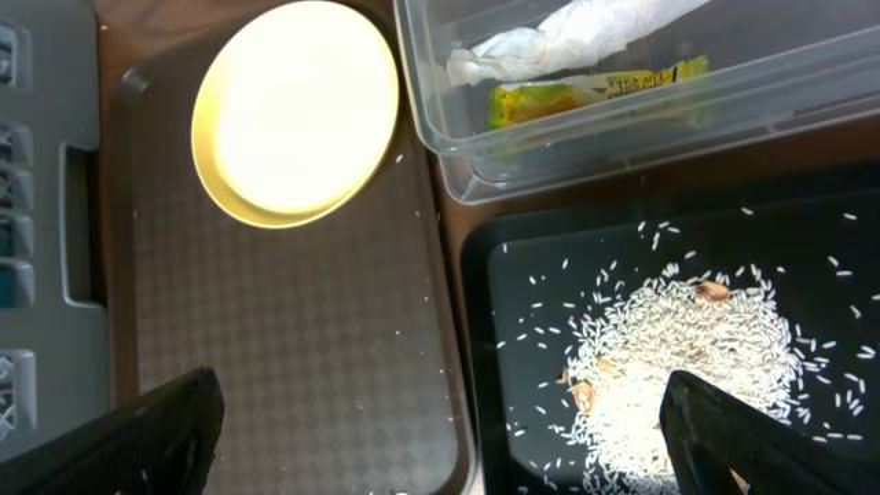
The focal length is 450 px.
From fingertips to the black tray at column 799, row 231, what's the distance? -> 26.6 centimetres.
